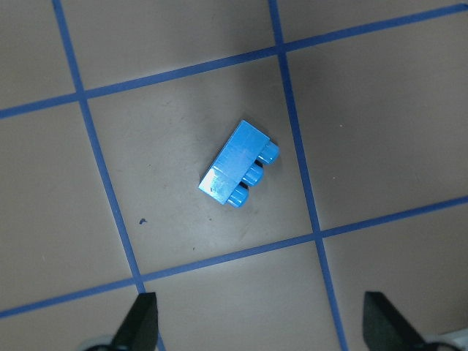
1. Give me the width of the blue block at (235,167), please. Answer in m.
0.056 m
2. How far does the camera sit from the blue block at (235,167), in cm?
38.4 cm
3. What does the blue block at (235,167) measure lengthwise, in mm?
92 mm
